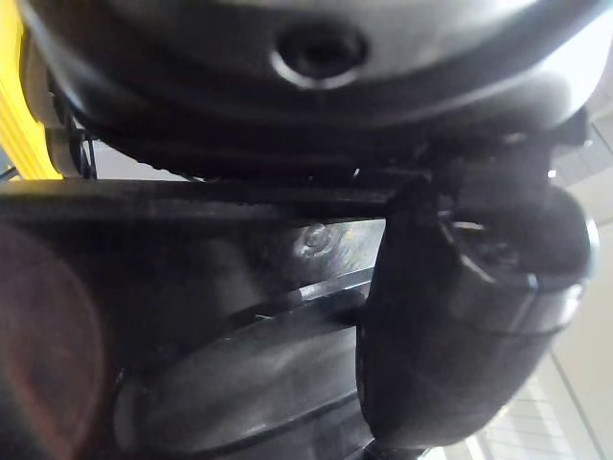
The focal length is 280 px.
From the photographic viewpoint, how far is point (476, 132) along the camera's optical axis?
0.178ft

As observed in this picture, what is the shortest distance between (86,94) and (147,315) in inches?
1.70

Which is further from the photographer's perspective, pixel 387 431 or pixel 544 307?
pixel 387 431

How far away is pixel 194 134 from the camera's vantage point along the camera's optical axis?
0.053m

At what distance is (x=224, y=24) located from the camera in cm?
4.0

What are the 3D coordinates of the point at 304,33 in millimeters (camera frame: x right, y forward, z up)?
(-2, 41, 30)

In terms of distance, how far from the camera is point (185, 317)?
66mm

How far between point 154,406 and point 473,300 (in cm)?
7.3

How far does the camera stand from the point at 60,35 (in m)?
0.041

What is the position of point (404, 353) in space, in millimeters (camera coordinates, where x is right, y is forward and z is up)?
(19, 63, -24)

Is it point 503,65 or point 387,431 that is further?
point 387,431

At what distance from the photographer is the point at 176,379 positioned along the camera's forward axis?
0.068 metres

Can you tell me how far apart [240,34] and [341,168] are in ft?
0.096

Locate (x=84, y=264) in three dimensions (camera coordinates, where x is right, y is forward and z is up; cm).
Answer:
(-4.6, 5.6, -0.4)

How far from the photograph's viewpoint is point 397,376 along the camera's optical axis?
2.64 inches

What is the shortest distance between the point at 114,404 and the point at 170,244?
37 mm

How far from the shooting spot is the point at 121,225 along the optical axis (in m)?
0.055

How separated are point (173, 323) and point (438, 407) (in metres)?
0.063

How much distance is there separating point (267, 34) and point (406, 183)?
37 millimetres

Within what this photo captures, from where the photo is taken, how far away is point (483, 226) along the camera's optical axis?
0.166 feet

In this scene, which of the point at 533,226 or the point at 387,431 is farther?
the point at 387,431
